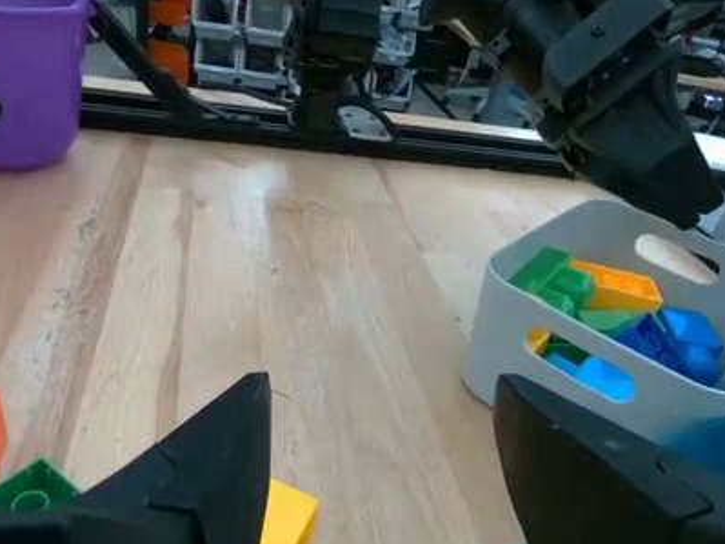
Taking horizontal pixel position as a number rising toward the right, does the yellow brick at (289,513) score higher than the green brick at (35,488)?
Yes
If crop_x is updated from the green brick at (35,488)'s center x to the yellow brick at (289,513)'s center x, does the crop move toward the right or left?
Right
